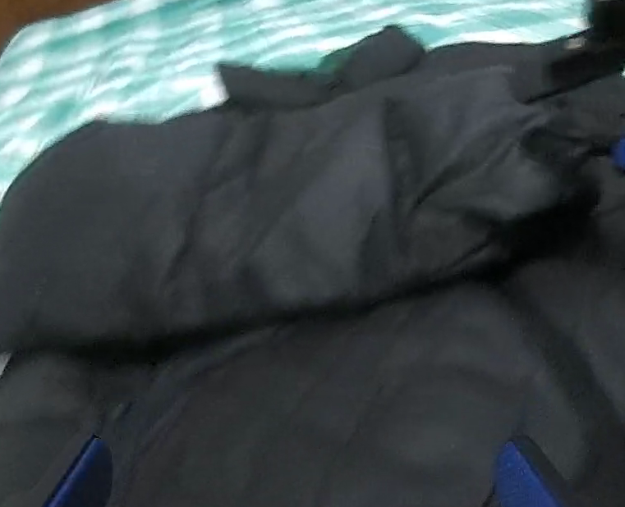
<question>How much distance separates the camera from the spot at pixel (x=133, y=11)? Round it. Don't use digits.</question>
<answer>Four feet</answer>
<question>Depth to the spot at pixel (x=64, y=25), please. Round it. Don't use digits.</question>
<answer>Five feet</answer>
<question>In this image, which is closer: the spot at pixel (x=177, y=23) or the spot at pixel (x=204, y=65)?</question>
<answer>The spot at pixel (x=204, y=65)</answer>
